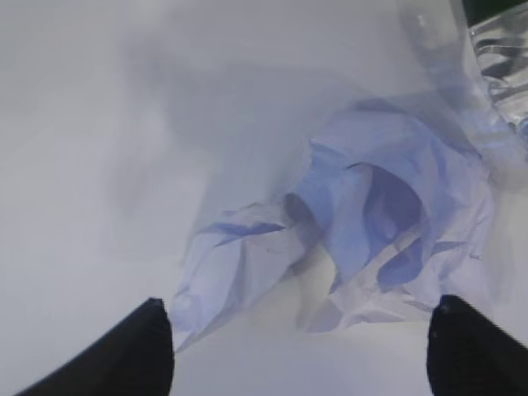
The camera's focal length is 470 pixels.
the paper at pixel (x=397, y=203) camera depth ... 16.9cm
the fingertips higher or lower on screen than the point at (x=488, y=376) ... higher
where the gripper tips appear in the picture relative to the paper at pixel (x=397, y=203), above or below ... below
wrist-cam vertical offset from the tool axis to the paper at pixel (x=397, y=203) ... 0.6cm up
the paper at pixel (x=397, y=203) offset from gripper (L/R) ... 3.7cm right
